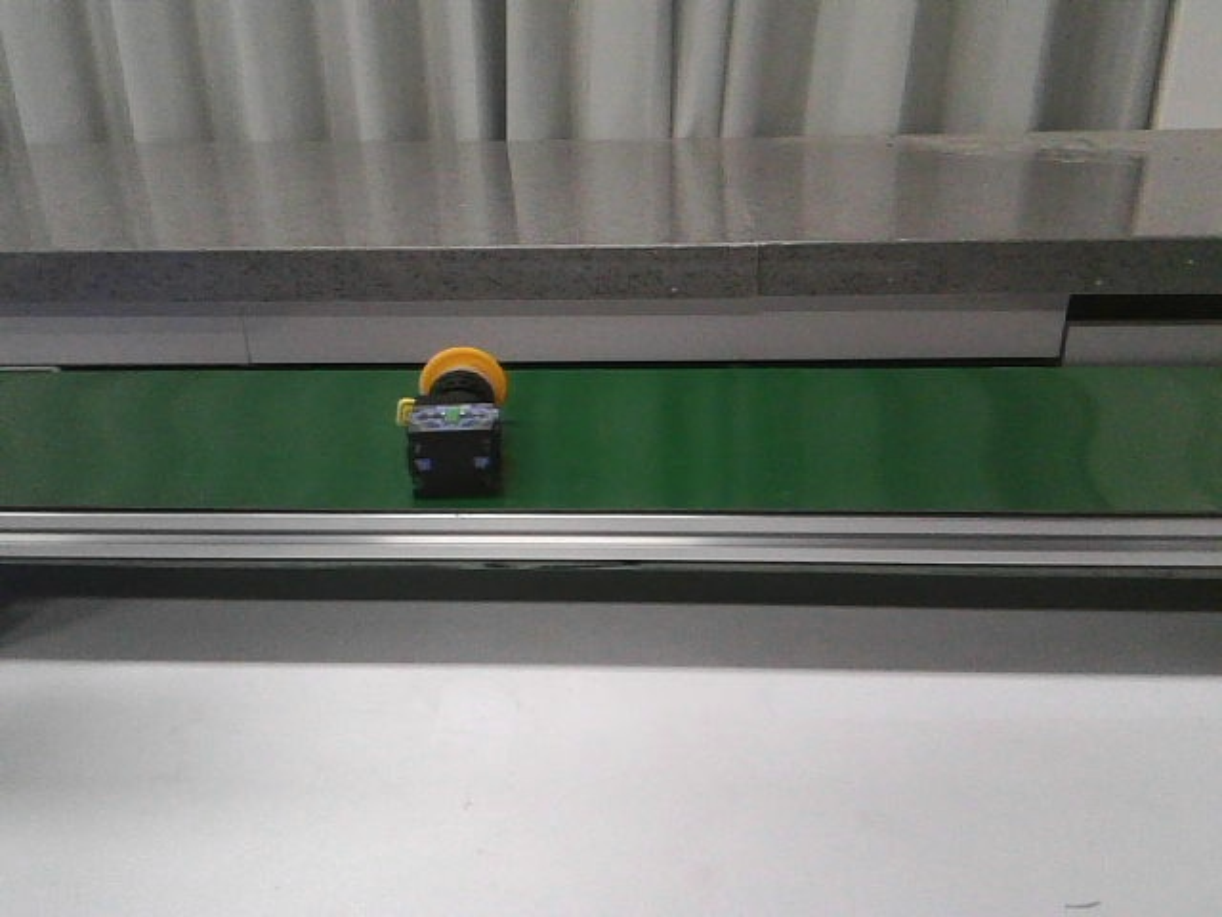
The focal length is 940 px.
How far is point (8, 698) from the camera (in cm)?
36.6
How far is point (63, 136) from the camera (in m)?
1.276
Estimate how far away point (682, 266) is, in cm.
64.6
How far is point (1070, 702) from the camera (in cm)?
35.2
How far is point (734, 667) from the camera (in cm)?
37.5
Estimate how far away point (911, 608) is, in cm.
40.9
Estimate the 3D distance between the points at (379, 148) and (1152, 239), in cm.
94.9
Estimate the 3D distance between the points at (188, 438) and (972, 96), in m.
1.145
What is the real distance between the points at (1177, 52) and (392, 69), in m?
0.987
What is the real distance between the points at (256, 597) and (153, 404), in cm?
11.3
